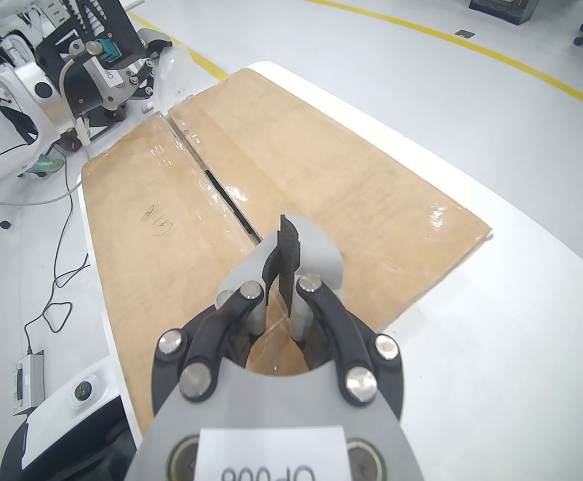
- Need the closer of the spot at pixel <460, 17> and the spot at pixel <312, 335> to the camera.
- the spot at pixel <312, 335>
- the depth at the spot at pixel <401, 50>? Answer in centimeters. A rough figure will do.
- 149 centimetres
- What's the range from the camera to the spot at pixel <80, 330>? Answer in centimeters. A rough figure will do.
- 100 centimetres
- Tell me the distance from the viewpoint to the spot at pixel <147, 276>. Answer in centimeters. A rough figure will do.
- 16 centimetres
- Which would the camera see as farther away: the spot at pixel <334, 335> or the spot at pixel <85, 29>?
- the spot at pixel <85, 29>
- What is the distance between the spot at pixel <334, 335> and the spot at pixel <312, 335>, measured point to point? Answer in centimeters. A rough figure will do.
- 2 centimetres
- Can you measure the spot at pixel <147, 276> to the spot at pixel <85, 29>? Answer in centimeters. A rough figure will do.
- 21 centimetres
